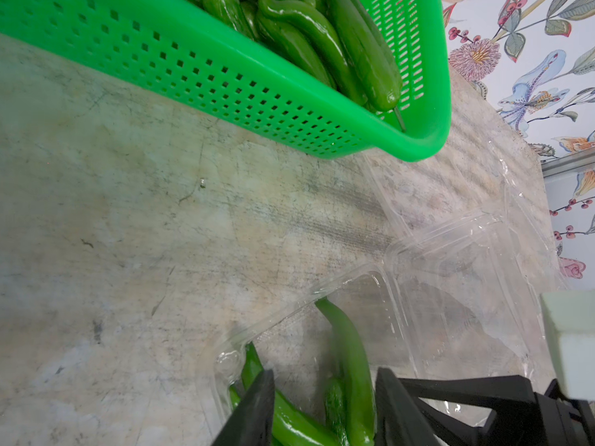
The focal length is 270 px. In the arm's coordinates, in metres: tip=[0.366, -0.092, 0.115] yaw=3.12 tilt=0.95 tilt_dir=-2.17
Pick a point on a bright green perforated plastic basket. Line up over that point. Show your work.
Bright green perforated plastic basket: at (218, 60)
Spot straight below the gripper: (229, 354)
Offset right in the picture ≈ -0.045 m
Offset up in the picture ≈ 0.114 m
Picture right, in the arm's axes = (cos(yaw), sin(yaw)) = (cos(3.12), sin(3.12)) = (-1.000, 0.022)
Picture up, in the arm's axes = (-sin(yaw), cos(yaw)) = (-0.022, -1.000)
Move = offset right × picture right + offset up × picture up = -0.045 × (-1.000, 0.022) + 0.114 × (-0.022, -1.000) = (0.042, -0.115) m
Target = tip + move = (0.366, -0.092) + (0.042, -0.115) = (0.408, -0.207) m
Distance to move = √(0.042² + (-0.115)²) = 0.122 m
Already lined up (within 0.02 m)? 0.122 ≥ 0.02, so no
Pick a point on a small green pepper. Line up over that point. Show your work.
Small green pepper: at (291, 10)
Spot straight below the gripper: (229, 354)
Offset right in the picture ≈ -0.003 m
Offset up in the picture ≈ 0.196 m
Picture right, in the arm's axes = (cos(yaw), sin(yaw)) = (cos(3.12), sin(3.12)) = (-1.000, 0.022)
Picture up, in the arm's axes = (-sin(yaw), cos(yaw)) = (-0.022, -1.000)
Move = offset right × picture right + offset up × picture up = -0.003 × (-1.000, 0.022) + 0.196 × (-0.022, -1.000) = (-0.001, -0.196) m
Target = tip + move = (0.366, -0.092) + (-0.001, -0.196) = (0.365, -0.288) m
Distance to move = √((-0.001)² + (-0.196)²) = 0.196 m
Already lined up (within 0.02 m)? 0.196 ≥ 0.02, so no
